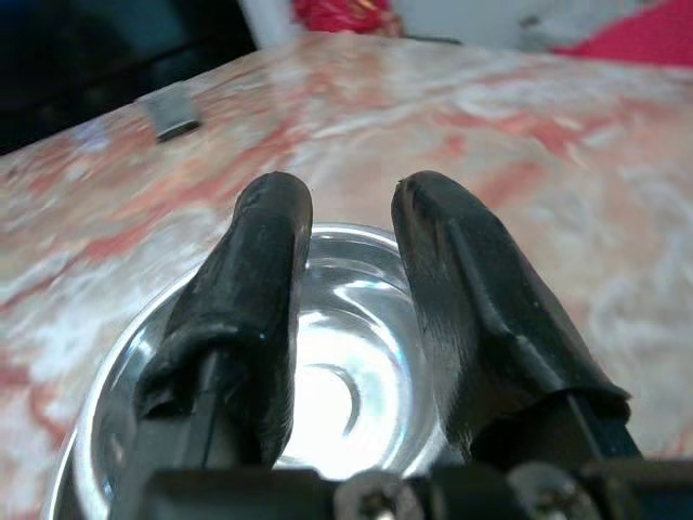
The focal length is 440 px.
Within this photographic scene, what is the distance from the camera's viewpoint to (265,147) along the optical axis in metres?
0.484

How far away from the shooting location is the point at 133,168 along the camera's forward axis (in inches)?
22.17

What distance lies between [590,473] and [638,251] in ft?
0.704

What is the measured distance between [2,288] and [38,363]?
150mm

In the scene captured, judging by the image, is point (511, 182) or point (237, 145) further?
point (237, 145)

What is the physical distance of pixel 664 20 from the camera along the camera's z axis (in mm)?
722

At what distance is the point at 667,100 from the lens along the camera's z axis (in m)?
0.348

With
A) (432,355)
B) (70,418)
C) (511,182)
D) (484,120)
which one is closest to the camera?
(432,355)

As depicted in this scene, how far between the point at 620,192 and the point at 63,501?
12.92 inches

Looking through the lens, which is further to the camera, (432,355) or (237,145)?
(237,145)

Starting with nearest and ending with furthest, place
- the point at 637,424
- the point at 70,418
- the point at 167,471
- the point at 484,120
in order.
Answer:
the point at 167,471 < the point at 637,424 < the point at 70,418 < the point at 484,120

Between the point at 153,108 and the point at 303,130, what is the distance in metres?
0.226

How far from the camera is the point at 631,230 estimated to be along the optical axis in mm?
243

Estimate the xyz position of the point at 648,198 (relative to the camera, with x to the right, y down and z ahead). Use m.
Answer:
(0.184, -0.034, 0.261)

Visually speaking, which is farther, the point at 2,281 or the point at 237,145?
the point at 237,145

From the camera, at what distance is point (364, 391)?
0.187 metres

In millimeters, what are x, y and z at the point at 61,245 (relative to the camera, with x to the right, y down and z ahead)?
(-282, -9, 431)

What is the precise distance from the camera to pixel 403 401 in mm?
179

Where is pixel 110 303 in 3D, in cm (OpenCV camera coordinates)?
(-17.4, 3.7, 32.2)

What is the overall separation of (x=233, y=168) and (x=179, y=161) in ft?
0.356

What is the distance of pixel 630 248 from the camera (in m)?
0.233

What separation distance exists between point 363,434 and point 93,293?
26.7 centimetres

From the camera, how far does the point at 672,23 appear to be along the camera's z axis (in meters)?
0.694
